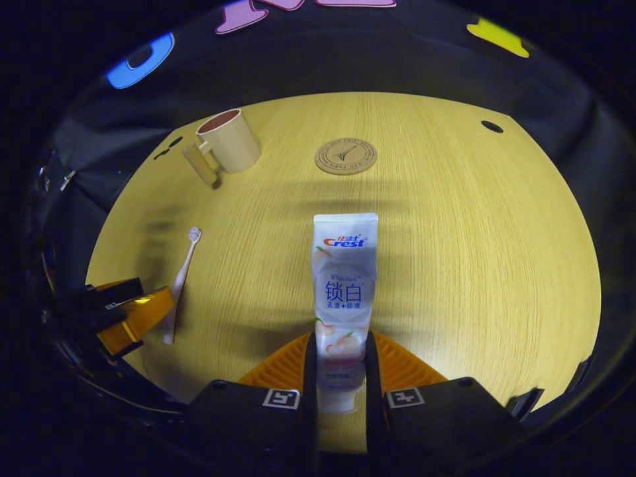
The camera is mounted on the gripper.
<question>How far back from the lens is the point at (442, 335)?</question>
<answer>approximately 15.4 cm</answer>
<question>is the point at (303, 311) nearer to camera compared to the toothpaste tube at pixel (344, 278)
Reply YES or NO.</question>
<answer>NO</answer>
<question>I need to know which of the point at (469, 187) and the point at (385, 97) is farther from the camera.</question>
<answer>the point at (385, 97)</answer>
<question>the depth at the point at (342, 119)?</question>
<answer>approximately 34.8 cm</answer>
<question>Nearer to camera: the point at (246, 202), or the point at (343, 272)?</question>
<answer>the point at (343, 272)</answer>
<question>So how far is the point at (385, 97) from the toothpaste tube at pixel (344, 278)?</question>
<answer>approximately 51.0 cm</answer>
